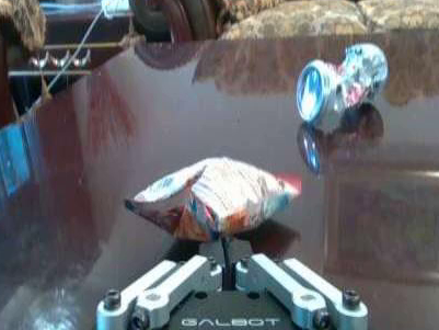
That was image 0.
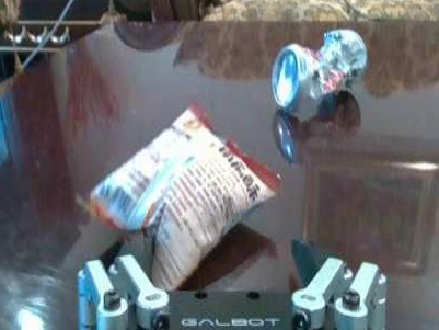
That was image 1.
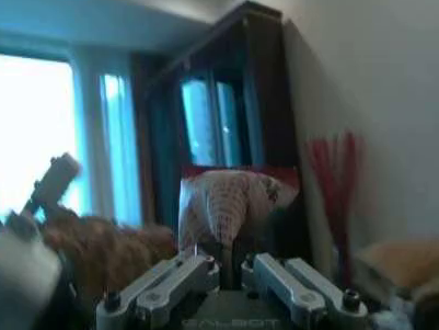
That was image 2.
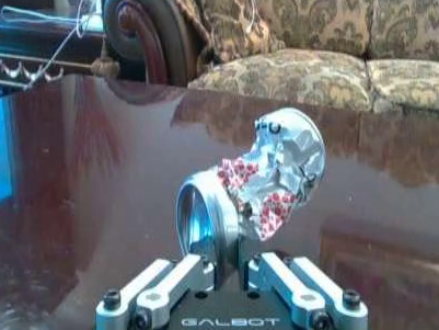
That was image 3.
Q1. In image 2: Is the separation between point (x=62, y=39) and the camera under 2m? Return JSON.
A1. {"result": false}

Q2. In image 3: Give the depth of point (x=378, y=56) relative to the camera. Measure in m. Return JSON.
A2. {"result_m": 1.372}

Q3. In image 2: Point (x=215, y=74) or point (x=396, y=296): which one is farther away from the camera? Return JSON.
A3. {"result": "point (x=215, y=74)"}

